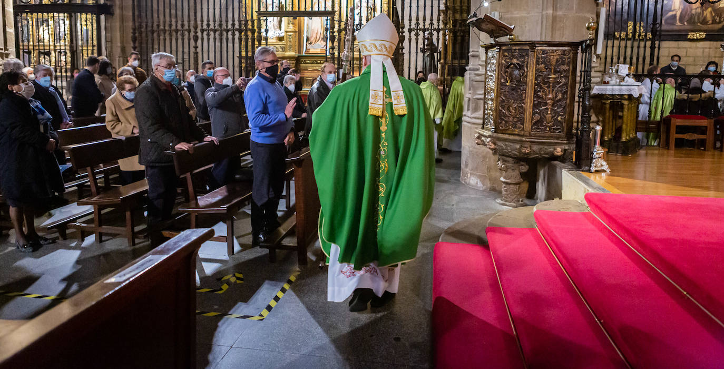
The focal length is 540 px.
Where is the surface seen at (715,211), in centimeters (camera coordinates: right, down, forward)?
(223, 17, 339)

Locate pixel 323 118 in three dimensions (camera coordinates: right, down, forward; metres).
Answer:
(-0.24, -0.40, 3.29)

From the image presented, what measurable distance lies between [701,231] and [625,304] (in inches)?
34.5

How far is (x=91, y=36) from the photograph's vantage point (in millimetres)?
12555

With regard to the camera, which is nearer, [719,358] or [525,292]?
[719,358]

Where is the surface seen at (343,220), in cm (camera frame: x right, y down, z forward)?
(-11, 22, 335)

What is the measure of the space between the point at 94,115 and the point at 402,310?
23.4 feet

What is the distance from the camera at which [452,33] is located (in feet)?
35.7

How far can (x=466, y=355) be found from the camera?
2.65 metres

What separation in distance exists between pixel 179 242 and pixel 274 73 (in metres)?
3.15

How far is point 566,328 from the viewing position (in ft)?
8.50

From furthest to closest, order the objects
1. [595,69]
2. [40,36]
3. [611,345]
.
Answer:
[40,36] → [595,69] → [611,345]

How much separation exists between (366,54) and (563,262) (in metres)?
1.73

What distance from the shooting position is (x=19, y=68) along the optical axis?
5.00m

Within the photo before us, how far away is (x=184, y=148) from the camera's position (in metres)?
4.60

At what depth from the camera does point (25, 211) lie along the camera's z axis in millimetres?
4641

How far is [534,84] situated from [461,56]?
607cm

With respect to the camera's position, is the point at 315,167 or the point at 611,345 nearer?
the point at 611,345

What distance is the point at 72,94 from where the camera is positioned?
8430 mm

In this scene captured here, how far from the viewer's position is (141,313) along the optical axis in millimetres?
1683

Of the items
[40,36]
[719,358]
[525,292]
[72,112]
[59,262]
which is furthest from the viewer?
[40,36]

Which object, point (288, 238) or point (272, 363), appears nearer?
point (272, 363)

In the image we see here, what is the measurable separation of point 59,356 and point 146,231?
12.5 feet
